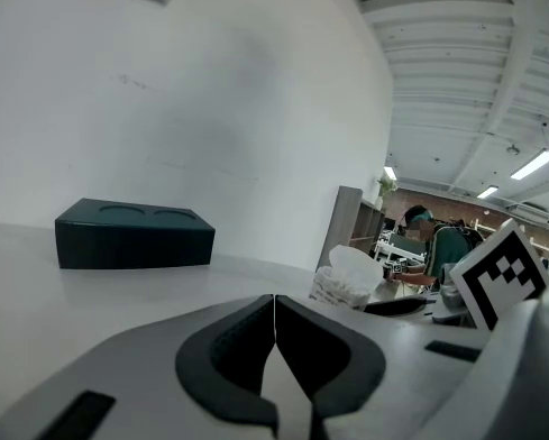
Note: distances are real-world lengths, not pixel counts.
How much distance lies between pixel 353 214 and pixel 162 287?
860mm

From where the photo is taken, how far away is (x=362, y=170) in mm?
1089

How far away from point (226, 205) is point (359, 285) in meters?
0.378

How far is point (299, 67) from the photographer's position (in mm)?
475

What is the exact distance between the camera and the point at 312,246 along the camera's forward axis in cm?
85.5

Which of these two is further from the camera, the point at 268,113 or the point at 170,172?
the point at 268,113

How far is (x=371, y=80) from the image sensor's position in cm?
91.3

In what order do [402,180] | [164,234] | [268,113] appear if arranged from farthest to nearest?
[402,180] > [268,113] > [164,234]

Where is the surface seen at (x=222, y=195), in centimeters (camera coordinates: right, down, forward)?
(-13.8, -6.4, 43.9)

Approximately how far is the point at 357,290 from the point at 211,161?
39.8 cm

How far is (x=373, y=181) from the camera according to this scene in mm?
1346

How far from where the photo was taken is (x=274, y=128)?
488 millimetres

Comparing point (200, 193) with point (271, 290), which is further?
point (200, 193)

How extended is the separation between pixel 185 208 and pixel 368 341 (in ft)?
1.366

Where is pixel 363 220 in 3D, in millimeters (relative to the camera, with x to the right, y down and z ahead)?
(599, 6, 1071)

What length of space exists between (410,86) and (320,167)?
7.481ft

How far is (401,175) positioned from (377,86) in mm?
5048

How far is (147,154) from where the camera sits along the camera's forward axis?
11.30 inches

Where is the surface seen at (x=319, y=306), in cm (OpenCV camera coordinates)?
(2.5, 4.9, 8.8)

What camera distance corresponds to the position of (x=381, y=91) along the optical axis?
3.643 feet

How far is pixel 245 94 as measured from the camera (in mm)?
389

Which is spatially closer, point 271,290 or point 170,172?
point 271,290

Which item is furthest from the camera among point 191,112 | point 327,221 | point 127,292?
point 327,221
